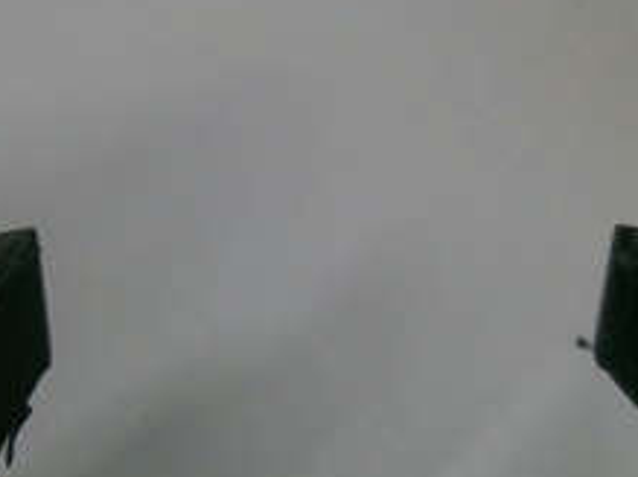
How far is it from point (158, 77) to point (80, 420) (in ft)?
0.35

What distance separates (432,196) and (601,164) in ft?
0.19

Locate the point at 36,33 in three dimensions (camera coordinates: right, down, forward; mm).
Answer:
(-90, -65, 191)

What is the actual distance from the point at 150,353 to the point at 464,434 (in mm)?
71

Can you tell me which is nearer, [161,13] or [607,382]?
[607,382]

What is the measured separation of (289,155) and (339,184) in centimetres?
1.7

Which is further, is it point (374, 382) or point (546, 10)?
point (546, 10)

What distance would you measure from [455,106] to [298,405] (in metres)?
0.11

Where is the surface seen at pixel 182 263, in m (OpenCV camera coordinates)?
(-0.034, 0.006, 0.153)

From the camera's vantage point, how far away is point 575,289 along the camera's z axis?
0.557 feet

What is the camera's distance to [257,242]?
0.527 ft

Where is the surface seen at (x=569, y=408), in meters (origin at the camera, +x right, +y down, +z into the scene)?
(0.056, 0.038, 0.150)

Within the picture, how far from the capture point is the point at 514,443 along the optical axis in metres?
0.14

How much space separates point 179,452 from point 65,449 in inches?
0.90

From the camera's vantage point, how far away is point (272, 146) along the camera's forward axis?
0.18 metres

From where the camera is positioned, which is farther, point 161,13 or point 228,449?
point 161,13

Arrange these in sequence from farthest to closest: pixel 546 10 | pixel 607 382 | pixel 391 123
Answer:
pixel 546 10, pixel 391 123, pixel 607 382

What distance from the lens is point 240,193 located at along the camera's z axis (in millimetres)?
168

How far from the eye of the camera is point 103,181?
16.2 cm

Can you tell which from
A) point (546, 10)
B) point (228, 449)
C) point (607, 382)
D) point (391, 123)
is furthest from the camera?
point (546, 10)

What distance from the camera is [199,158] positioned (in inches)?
6.81

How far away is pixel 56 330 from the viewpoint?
137mm

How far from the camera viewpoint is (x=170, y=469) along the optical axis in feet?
0.41
